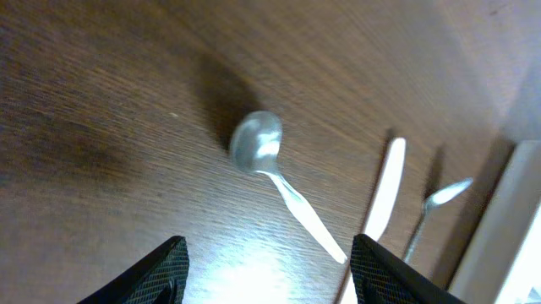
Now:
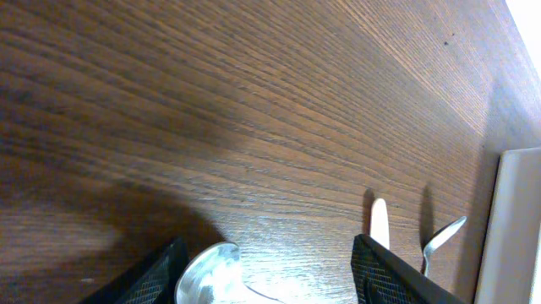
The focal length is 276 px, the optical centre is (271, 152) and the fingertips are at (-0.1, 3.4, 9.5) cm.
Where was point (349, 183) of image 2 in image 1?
[378, 115]
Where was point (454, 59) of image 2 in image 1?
[499, 31]
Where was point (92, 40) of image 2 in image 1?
out of view
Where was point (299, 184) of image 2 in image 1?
[339, 99]
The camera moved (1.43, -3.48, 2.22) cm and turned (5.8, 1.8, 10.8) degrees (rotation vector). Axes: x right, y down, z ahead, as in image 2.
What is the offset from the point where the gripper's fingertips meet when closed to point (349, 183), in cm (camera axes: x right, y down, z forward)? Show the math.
In image 1: (378, 115)
Lens distortion: small
Without the rotation = (378, 115) rotated by (-5.8, -1.8, -10.8) degrees = (361, 125)
Disparity in y = 125 − 183 = -58 px
Pixels from centre = 125 − 152 = -27 px
Depth = (focal length × move down − pixels from centre × move ahead) / disparity = (276 × (-3.48) − (-27) × 2.22) / (-58) = (-960.48 − (-59.94)) / (-58) = -900.54 / (-58) = 15.5 cm
Right of the camera = (x − centre x) × depth / focal length = (349 − 271) × 15.5 / 276 = 4.4 cm
Down from the camera = (y − centre y) × depth / focal length = (183 − 152) × 15.5 / 276 = 1.7 cm
Offset = (right, down, depth) − fingertips = (4.4, 1.7, 15.5) − (-0.1, 3.4, 9.5) = (4.5, -1.7, 6.0) cm
Between the fingers? no
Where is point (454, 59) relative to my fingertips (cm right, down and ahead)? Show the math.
In image 1: (499, 31)
Lens distortion: small
Without the rotation = (499, 31) rotated by (-5.8, -1.8, -10.8) degrees = (453, 29)
Disparity in y = 29 − 59 = -30 px
Pixels from centre = 29 − 152 = -123 px
Depth = (focal length × move down − pixels from centre × move ahead) / disparity = (276 × (-3.48) − (-123) × 2.22) / (-30) = (-960.48 − (-273.06)) / (-30) = -687.42 / (-30) = 22.9 cm
Right of the camera ≈ 15.4 cm
Down from the camera ≈ -7.8 cm
Offset = (right, down, depth) − fingertips = (15.4, -7.8, 22.9) − (-0.1, 3.4, 9.5) = (15.5, -11.2, 13.4) cm
Between the fingers? no
